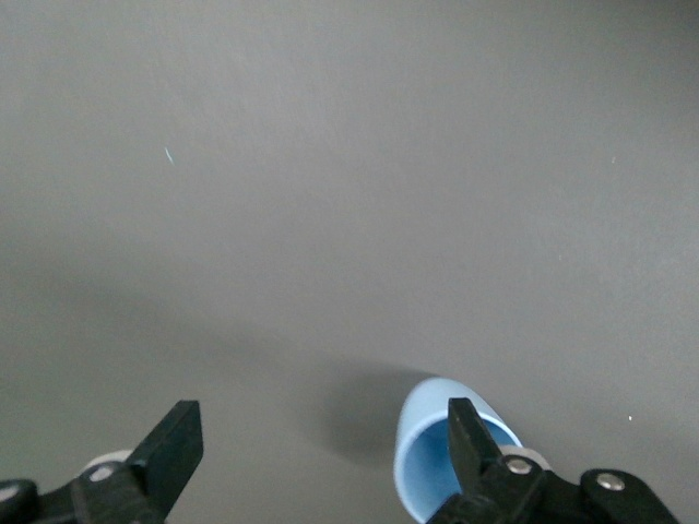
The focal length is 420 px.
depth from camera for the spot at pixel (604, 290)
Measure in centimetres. about 34.2 centimetres
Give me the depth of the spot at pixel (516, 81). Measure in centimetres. about 33.8 centimetres
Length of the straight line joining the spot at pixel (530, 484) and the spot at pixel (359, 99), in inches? about 12.4 inches
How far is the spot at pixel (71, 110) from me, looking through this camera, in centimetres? about 36.3 centimetres
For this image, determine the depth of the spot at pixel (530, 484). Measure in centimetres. about 9.8 centimetres
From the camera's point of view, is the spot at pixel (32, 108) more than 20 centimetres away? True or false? true
